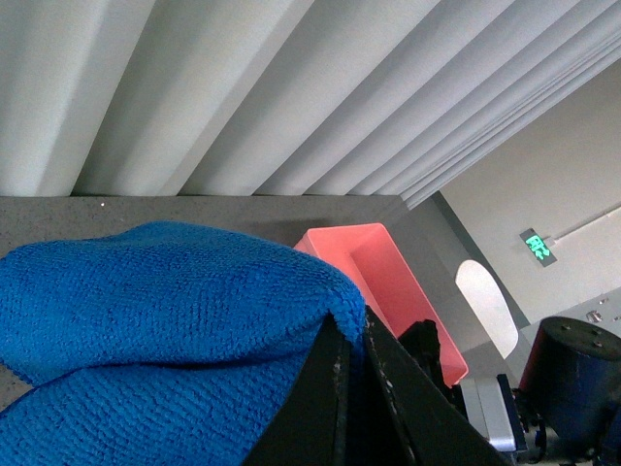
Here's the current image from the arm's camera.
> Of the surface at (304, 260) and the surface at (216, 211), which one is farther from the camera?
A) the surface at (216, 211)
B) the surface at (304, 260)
A
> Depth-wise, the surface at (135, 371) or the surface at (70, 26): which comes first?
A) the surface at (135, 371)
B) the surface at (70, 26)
A
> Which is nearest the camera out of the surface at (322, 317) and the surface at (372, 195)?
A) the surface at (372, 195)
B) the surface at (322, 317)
B
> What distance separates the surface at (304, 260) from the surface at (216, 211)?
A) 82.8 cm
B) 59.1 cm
B
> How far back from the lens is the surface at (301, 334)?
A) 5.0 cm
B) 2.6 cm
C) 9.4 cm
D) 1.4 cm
C
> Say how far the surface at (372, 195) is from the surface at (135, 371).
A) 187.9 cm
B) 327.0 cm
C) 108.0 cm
C
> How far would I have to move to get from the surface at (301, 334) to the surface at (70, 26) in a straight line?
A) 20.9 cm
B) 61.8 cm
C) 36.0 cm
C
